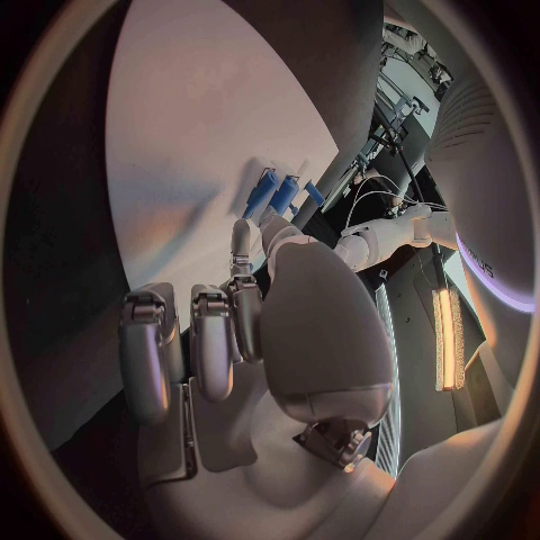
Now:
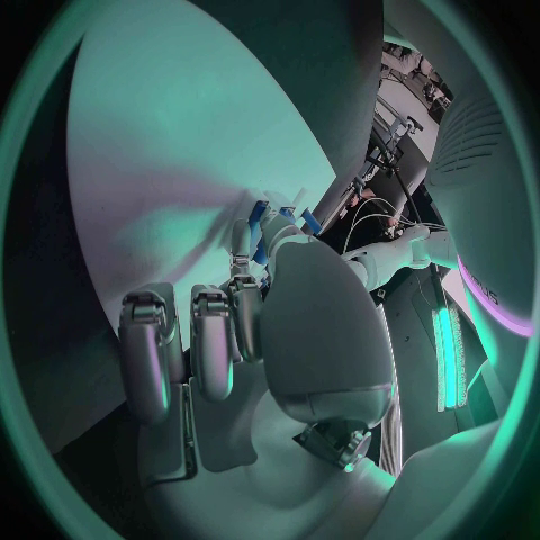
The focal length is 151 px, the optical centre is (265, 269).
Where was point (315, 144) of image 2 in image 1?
[318, 118]
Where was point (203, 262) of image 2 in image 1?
[214, 227]
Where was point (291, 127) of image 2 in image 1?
[296, 102]
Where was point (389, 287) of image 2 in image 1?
[391, 267]
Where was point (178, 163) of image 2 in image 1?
[199, 131]
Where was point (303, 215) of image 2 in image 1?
[306, 187]
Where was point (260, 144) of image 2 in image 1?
[268, 117]
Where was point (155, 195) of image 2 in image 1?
[179, 158]
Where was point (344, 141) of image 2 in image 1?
[346, 117]
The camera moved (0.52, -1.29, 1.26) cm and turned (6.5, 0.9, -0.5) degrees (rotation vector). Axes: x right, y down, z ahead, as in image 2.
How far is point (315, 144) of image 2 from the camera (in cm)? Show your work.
In image 1: (318, 118)
Lens distortion: too large to triangulate
Depth ≈ 14.1 cm
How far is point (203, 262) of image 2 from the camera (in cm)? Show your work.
In image 1: (214, 227)
Lens distortion: too large to triangulate
Depth ≈ 13.7 cm
